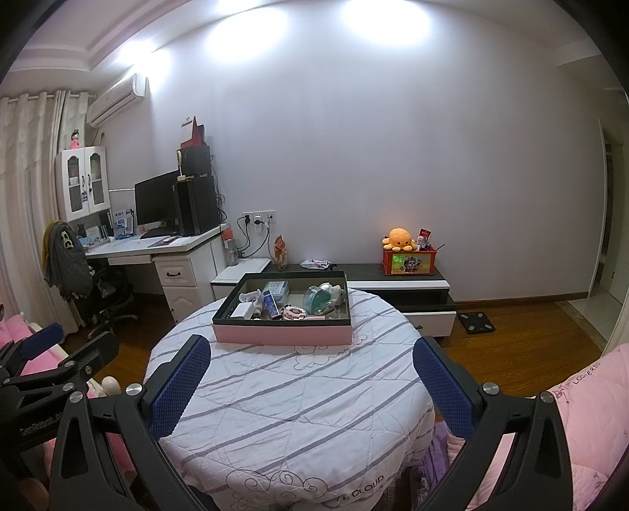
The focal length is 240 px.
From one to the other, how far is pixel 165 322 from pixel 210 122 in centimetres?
164.4

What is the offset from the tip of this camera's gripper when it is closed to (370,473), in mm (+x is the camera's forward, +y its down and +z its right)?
(88, 219, 76)

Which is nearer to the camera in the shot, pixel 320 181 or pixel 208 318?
pixel 208 318

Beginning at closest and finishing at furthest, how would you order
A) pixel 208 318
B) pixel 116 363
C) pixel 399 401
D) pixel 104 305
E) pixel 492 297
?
pixel 399 401
pixel 208 318
pixel 116 363
pixel 104 305
pixel 492 297

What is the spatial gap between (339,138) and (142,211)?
161.2cm

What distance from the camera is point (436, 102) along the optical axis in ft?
3.871

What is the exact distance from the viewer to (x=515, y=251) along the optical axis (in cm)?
143.4

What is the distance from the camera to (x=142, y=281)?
6.840 feet

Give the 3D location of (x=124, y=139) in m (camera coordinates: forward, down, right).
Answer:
(1.557, -1.243, -1.771)

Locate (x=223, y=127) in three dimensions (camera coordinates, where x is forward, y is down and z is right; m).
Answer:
(1.447, -1.016, -0.619)

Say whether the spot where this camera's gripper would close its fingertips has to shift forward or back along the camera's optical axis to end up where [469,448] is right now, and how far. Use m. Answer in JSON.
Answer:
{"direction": "back", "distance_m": 0.088}

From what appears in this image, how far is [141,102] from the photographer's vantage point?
1404 millimetres

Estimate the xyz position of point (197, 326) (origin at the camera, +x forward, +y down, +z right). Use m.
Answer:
(0.525, 0.136, -0.269)

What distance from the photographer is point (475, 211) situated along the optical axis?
1.407 meters

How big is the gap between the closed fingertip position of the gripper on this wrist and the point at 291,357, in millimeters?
326

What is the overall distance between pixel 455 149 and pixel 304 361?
164.4 centimetres

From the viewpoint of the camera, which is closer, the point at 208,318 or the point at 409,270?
the point at 208,318

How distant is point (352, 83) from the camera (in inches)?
48.56

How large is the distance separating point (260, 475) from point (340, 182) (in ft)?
5.072

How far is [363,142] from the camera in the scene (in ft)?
4.527

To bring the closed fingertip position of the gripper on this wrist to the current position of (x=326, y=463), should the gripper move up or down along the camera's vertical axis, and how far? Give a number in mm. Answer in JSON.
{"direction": "down", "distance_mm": 202}

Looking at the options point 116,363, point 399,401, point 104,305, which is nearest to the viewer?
point 399,401

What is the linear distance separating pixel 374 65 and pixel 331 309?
162.7 cm

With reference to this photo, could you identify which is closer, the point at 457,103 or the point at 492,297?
the point at 457,103

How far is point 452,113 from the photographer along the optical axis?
3.896 feet

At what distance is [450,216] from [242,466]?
1.744m

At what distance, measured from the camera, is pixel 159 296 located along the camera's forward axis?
2.103 m
